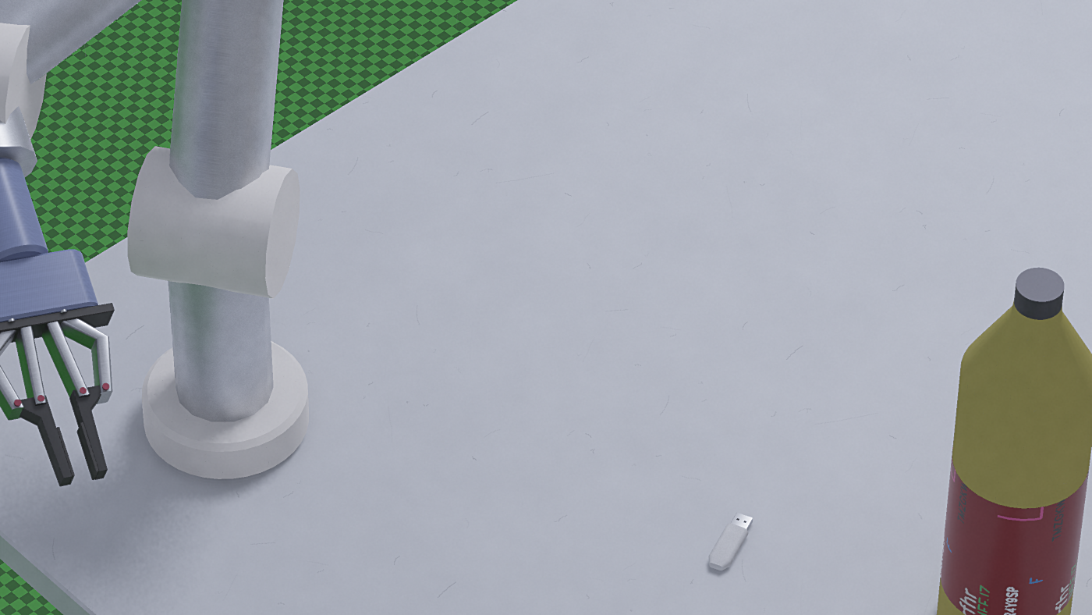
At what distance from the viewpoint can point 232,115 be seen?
3.057m

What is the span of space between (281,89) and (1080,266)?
1.673 metres

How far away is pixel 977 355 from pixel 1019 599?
190 mm

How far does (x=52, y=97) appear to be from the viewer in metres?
4.881

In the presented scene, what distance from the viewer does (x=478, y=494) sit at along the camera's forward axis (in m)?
3.206

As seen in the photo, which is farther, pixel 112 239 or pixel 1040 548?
pixel 112 239

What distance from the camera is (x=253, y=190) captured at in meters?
3.077

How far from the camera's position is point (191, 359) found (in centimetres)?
316.9

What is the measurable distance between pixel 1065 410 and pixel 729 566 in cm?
31.8

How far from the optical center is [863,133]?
3.462m

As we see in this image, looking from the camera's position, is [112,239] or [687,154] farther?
[112,239]

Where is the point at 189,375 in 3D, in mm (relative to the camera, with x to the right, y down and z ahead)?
(-241, 45, 3182)

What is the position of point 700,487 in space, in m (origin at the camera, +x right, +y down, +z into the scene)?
(0.105, 0.122, 3.211)

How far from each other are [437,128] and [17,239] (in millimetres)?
601

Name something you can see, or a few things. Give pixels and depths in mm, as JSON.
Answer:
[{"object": "USB stick", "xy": [730, 542], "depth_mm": 3166}]

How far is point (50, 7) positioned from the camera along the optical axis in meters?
2.971

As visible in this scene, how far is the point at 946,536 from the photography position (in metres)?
3.063

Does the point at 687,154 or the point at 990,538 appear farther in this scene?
the point at 687,154
